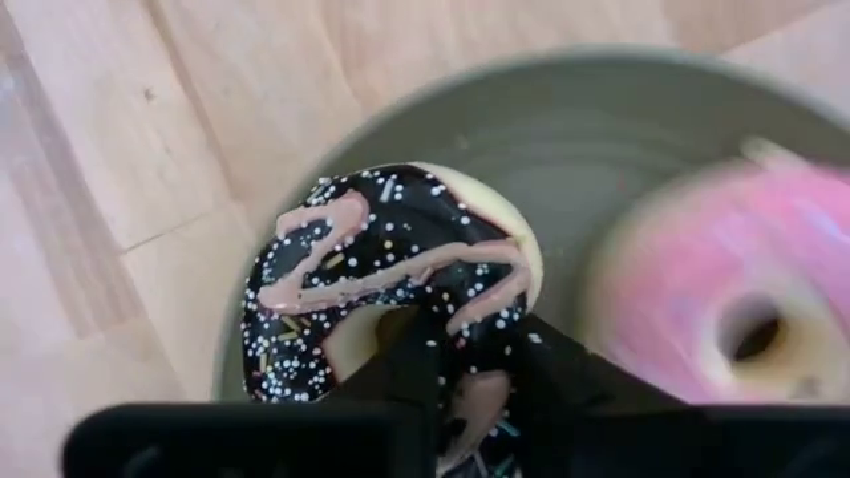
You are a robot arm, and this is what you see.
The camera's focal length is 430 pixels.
Input: How far forward must the end effector still travel before its fingertips draw even with the grey plate at (624, 126)?
a: 15 cm b: 7 cm c: 3 cm
Output: c
Input: Gripper aimed at the pink-iced donut at (744, 299), within 5 cm?
a: No b: Yes
Output: a
Input: Estimate the sideways and vertical offset of the grey plate at (624, 126) from the gripper's line of sight.
a: 5 cm to the left / 4 cm down b: 5 cm to the left / 4 cm up c: 5 cm to the right / 4 cm up d: 5 cm to the right / 4 cm down
Output: c
